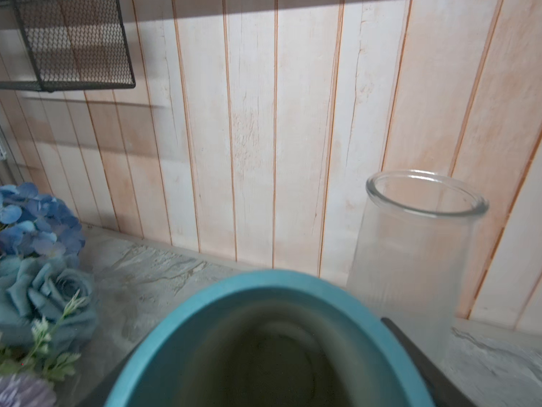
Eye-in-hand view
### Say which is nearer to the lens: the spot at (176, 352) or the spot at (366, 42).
the spot at (176, 352)

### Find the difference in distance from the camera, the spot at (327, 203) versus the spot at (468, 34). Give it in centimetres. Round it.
about 11 cm

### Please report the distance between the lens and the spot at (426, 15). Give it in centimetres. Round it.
about 23 cm

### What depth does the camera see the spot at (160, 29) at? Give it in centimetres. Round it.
about 33 cm

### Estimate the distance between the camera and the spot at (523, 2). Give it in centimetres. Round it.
about 21 cm

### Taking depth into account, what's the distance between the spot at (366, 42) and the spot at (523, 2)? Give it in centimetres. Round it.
about 13 cm

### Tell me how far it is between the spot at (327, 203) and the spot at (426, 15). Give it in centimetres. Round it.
about 22 cm

